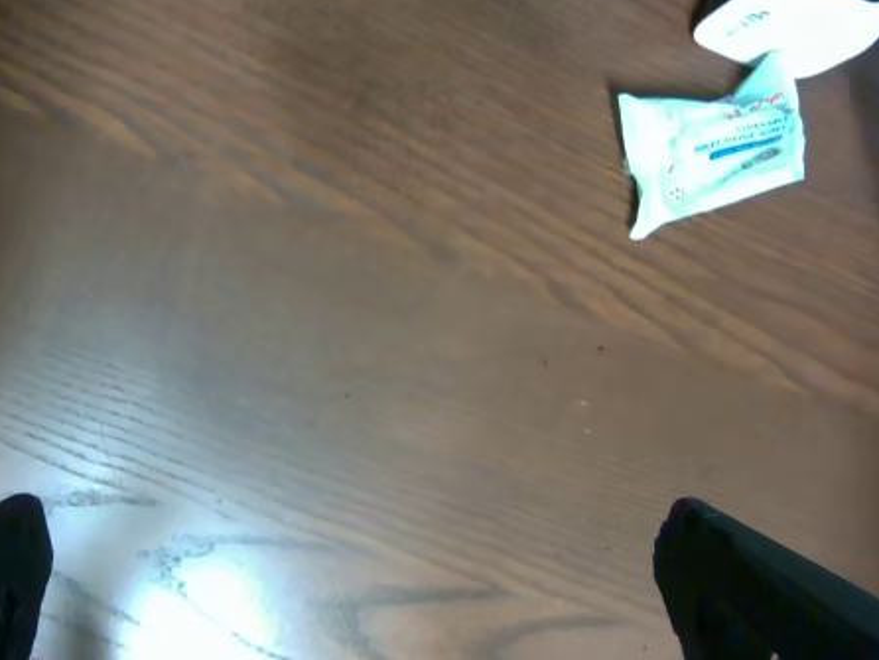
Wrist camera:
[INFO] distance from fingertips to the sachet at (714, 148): 0.399 metres.
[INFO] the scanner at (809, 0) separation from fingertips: 0.411 metres.
